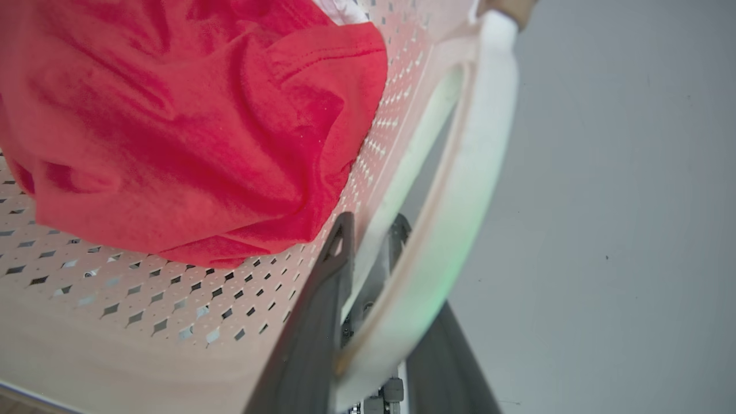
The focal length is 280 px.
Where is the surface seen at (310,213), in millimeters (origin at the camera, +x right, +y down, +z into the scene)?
(-38, 7, 198)

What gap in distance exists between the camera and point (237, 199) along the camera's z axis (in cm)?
18.6

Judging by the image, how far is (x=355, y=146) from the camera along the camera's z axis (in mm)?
195

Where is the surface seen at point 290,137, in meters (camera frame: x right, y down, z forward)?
(-0.051, -0.045, 0.194)

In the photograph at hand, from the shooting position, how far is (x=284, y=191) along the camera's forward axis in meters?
0.193

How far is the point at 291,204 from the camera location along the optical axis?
194 millimetres

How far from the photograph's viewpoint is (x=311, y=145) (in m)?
0.197

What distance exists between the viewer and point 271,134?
193 millimetres

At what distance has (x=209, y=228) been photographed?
0.177 metres

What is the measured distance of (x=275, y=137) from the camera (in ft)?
0.635

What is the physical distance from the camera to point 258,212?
188 mm
